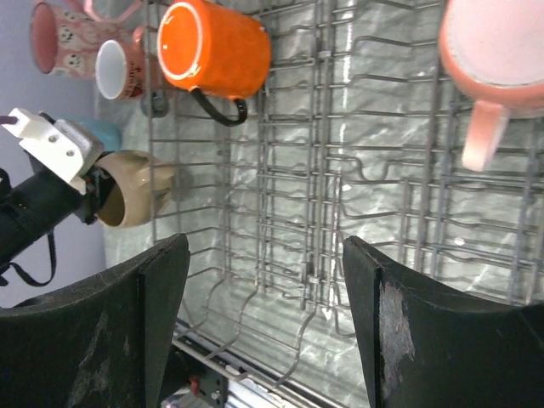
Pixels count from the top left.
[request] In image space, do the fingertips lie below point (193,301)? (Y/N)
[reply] N
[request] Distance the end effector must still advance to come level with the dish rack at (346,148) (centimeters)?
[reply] 17 cm
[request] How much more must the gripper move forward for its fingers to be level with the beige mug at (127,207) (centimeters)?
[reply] 16 cm
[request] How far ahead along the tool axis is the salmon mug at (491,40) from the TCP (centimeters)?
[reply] 9 cm
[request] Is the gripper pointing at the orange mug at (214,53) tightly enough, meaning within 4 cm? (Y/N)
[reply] N
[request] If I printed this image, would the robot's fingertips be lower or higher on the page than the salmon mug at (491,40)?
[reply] lower
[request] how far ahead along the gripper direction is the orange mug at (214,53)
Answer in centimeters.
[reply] 22 cm
